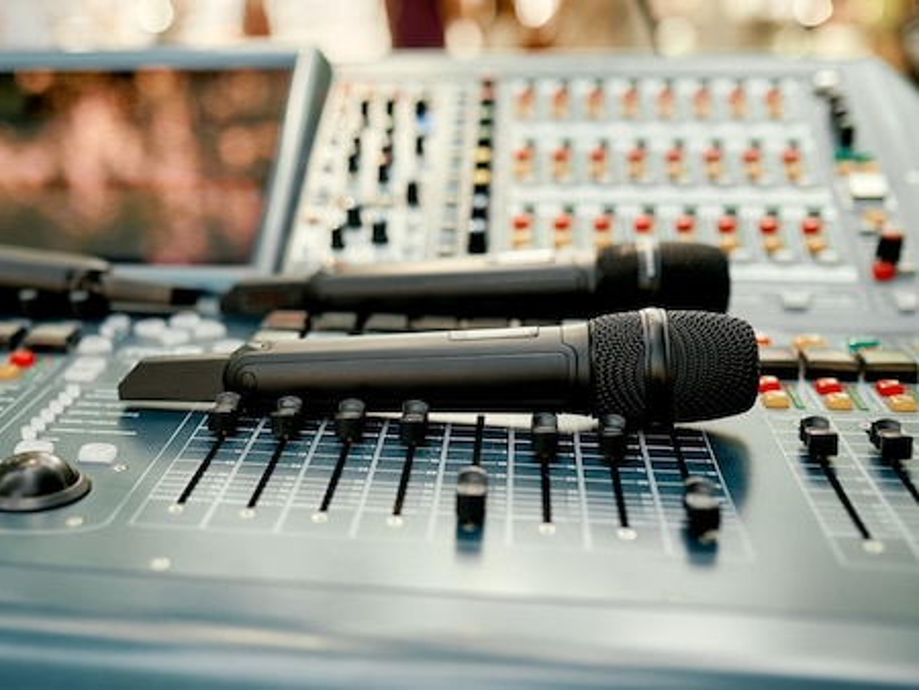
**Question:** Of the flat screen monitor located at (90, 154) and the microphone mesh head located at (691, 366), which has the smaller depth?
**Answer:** The microphone mesh head.

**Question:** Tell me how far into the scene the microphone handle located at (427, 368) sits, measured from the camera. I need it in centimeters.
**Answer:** Approx. 75 cm.

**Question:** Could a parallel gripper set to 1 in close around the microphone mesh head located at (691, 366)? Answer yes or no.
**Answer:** No.

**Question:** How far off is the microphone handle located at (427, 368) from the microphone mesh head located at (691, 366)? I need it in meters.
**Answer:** Approx. 0.11 m.

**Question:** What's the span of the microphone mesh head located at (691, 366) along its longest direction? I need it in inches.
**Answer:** Approx. 3 in.

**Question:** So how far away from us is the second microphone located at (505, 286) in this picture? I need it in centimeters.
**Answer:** Approx. 88 cm.

